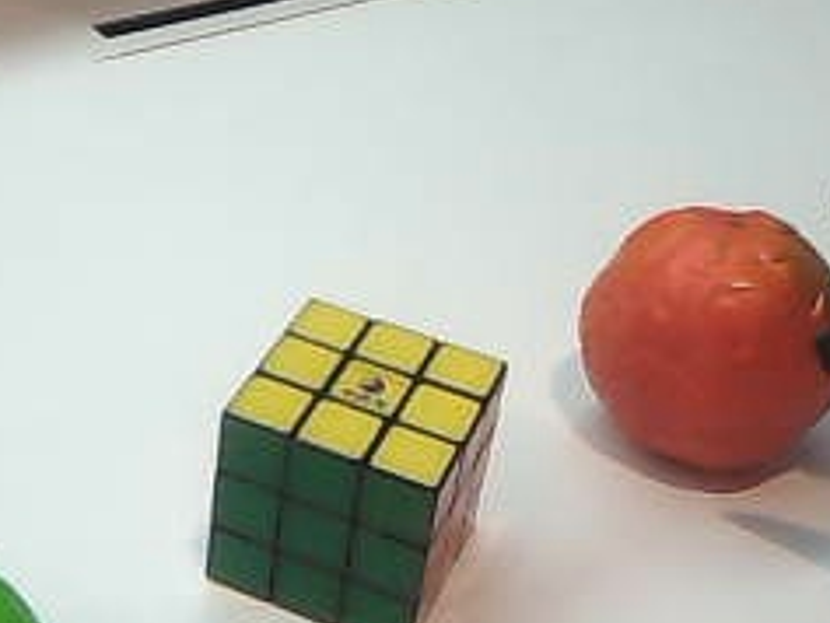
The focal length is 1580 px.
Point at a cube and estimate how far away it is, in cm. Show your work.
Position in the image: (351, 456)
Edge pixels: (300, 614), (395, 328)
Size in pixels = sqrt((395 - 300)**2 + (614 - 328)**2) = 301 px
True size ~ 7.7 cm
Distance = focal length * true size / size in pixels = 1580 * 7.7 / 301 = 40.4 cm
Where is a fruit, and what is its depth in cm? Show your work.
Position in the image: (709, 309)
Edge pixels: (621, 428), (807, 243)
Size in pixels = sqrt((807 - 621)**2 + (428 - 243)**2) = 262 px
True size ~ 7.5 cm
Distance = focal length * true size / size in pixels = 1580 * 7.5 / 262 = 45.2 cm
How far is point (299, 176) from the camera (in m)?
0.592
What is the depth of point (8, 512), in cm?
43.4
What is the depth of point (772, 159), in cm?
63.1
